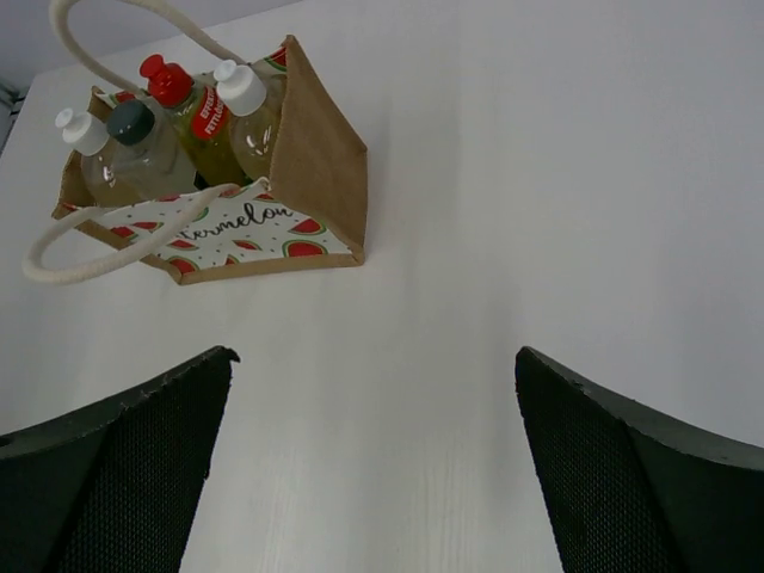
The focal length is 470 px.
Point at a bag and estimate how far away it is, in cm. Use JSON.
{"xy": [299, 220], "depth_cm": 39.0}
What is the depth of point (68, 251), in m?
0.60
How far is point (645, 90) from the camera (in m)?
0.42
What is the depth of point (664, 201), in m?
0.38
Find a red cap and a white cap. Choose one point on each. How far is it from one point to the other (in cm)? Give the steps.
Red cap: at (171, 84), depth ≈ 32.7 cm
White cap: at (240, 88), depth ≈ 32.2 cm
Offset across the image ≈ 5.1 cm
Depth offset = 32.7 - 32.2 = 0.5 cm
Straight-line distance = sqrt(offset across the image^2 + depth offset^2) = sqrt(5.1^2 + 0.5^2) = 5.1 cm
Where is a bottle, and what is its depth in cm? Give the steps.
Pixel: (152, 161)
Edges: (114, 171), (176, 137)
Size in pixels = sqrt((176 - 114)^2 + (171 - 137)^2) = 71 px
Actual size ≈ 5.6 cm
Distance from the camera = focal length * actual size / size in pixels = 470 * 5.6 / 71 = 37.1 cm
